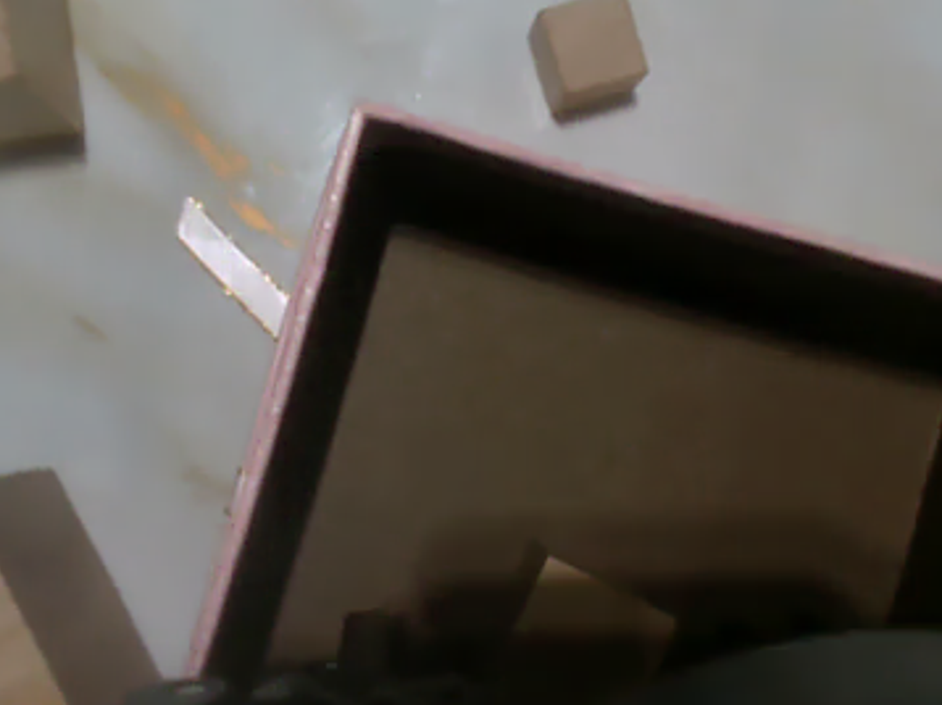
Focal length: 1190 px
Q: I need the width of the much tinier wooden cube near (585, 46). (in m) No need to be exact.
A: Somewhere near 0.02 m.
Q: What is the distance between the camera and the much tinier wooden cube near (585, 46) in m? No need to be exact.
A: The depth is 0.26 m.
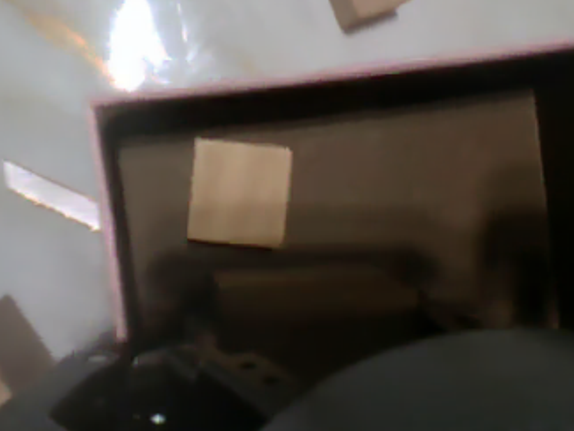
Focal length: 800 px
Q: I need the width of the small wooden cube near (241, 170). (in m) No need to be exact.
A: Somewhere near 0.03 m.
Q: What is the distance between the camera and the small wooden cube near (241, 170) in m? No need to be exact.
A: The depth is 0.23 m.
